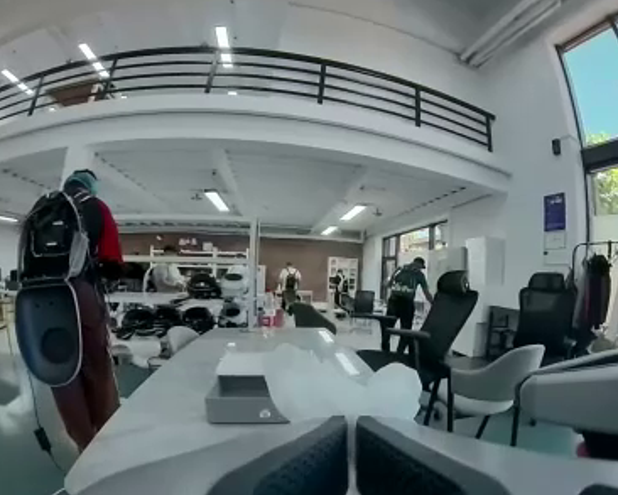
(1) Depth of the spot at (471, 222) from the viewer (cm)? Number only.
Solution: 365.4
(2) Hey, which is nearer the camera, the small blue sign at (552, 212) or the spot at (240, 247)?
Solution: small blue sign at (552, 212)
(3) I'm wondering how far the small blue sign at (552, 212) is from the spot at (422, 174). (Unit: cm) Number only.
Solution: 166.8
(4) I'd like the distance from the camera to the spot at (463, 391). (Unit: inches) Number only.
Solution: 34.3
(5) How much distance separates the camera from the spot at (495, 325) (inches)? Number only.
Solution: 110.5
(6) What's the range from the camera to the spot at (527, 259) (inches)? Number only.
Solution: 99.7
